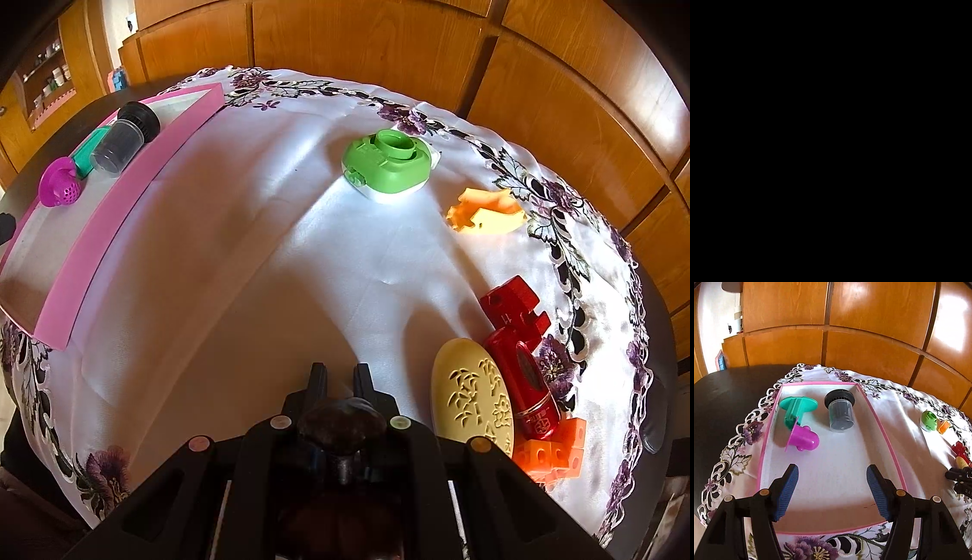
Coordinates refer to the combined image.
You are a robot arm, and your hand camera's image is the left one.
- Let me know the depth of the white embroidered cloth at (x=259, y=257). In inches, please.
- roughly 5.6 inches
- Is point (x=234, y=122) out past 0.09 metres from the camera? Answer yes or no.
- yes
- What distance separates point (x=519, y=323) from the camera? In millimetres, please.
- roughly 123 millimetres
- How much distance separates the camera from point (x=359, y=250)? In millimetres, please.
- roughly 153 millimetres
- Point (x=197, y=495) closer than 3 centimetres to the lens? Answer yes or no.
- no
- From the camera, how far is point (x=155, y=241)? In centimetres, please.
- roughly 14.0 centimetres
